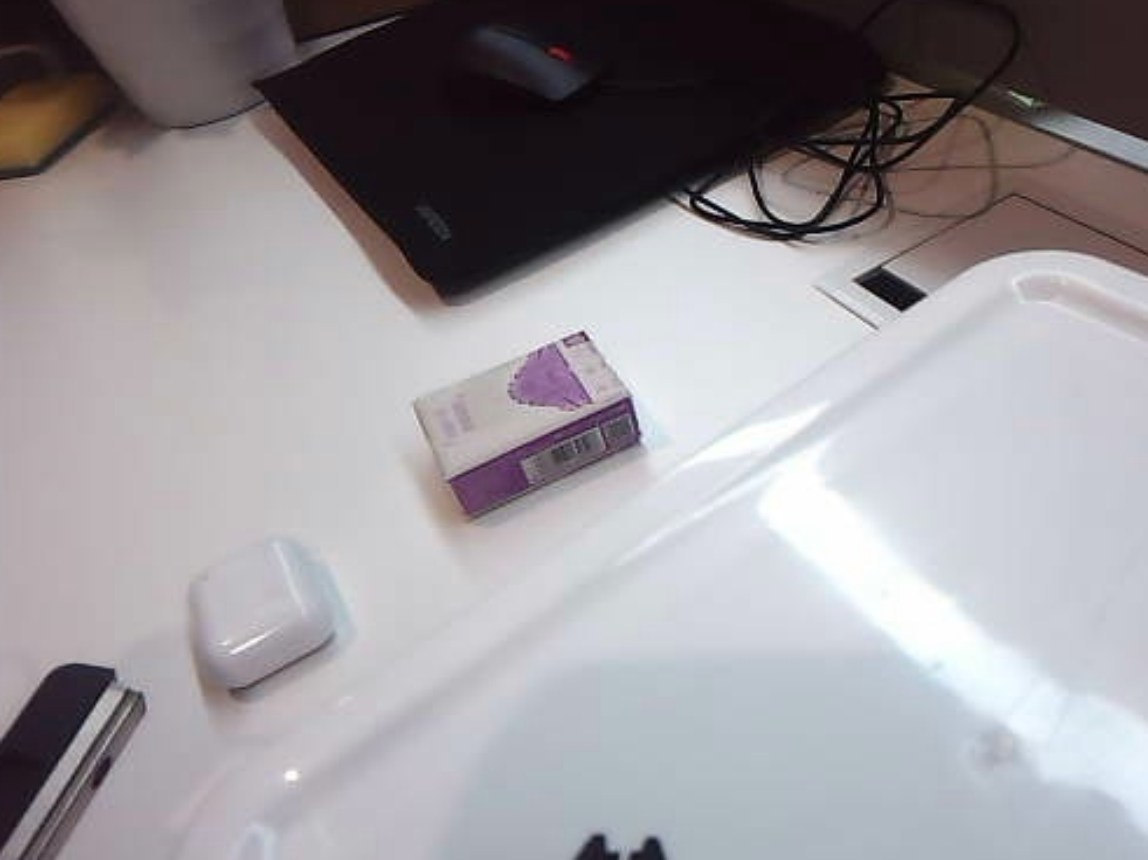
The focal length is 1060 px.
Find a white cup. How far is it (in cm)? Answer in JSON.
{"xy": [164, 5], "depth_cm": 71.7}
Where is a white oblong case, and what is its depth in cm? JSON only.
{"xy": [265, 613], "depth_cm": 36.2}
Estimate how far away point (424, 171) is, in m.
0.58
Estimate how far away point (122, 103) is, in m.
0.84
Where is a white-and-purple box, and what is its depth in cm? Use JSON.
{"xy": [529, 421], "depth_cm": 39.8}
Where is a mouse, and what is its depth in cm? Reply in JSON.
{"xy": [529, 61], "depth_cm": 61.3}
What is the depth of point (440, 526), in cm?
40.8
